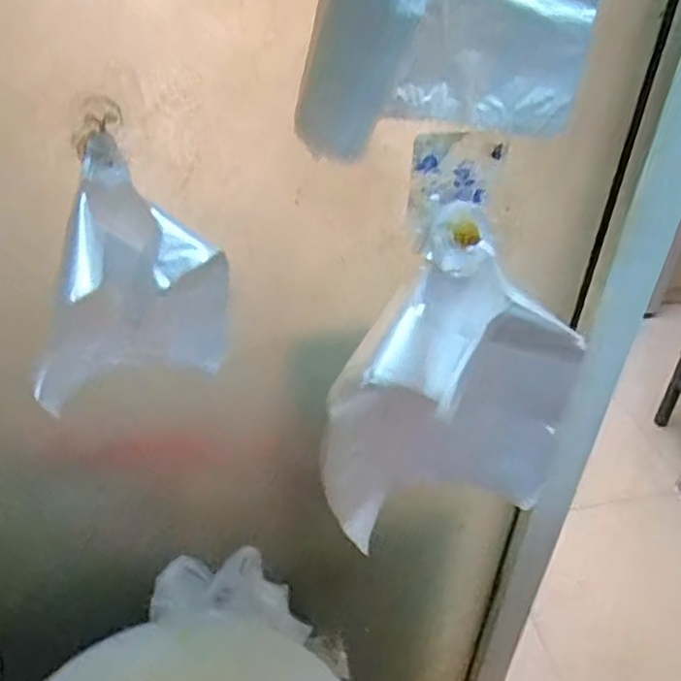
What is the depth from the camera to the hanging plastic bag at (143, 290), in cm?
49.6
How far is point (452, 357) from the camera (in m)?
0.551
